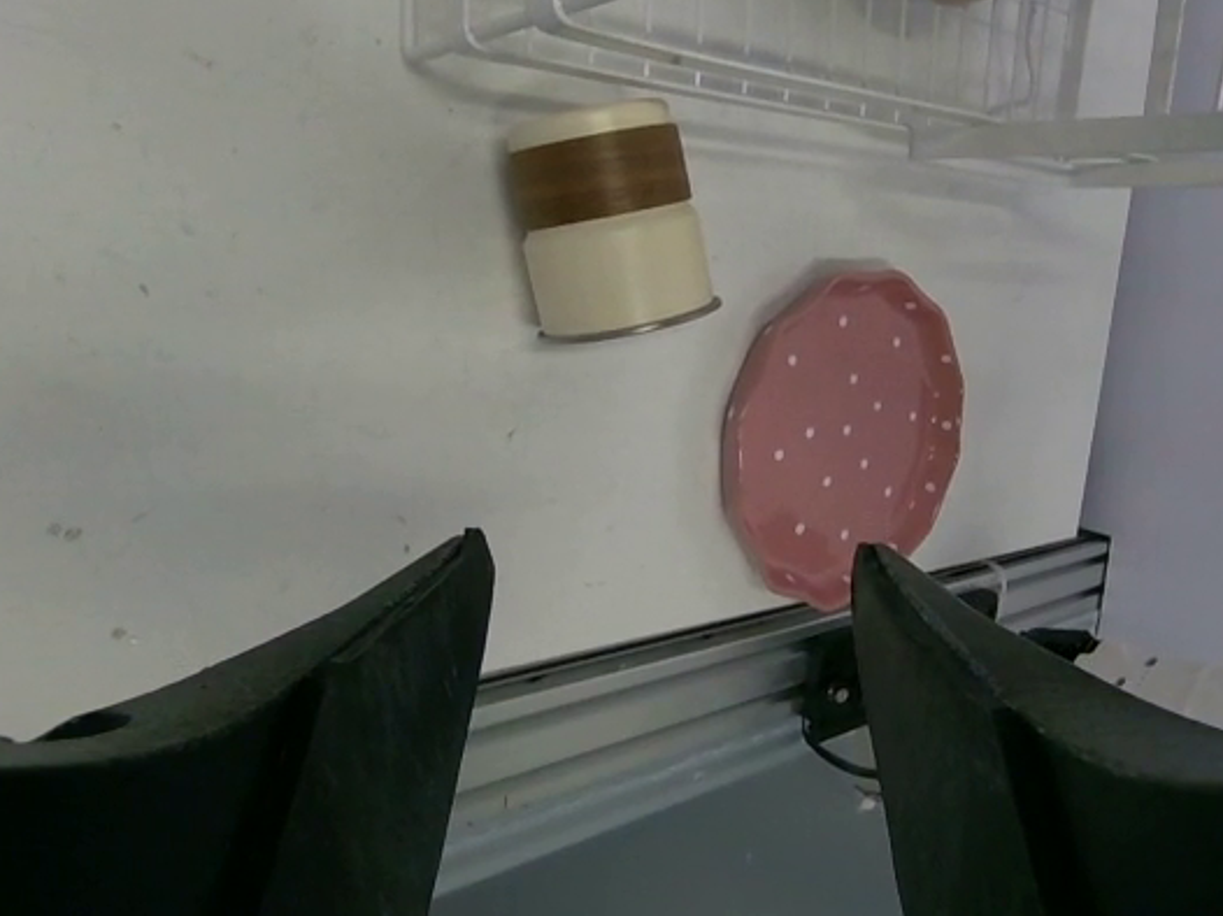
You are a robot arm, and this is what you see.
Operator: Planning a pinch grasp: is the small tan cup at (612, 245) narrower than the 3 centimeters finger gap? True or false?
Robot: false
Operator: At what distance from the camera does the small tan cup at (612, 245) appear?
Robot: 0.337 meters
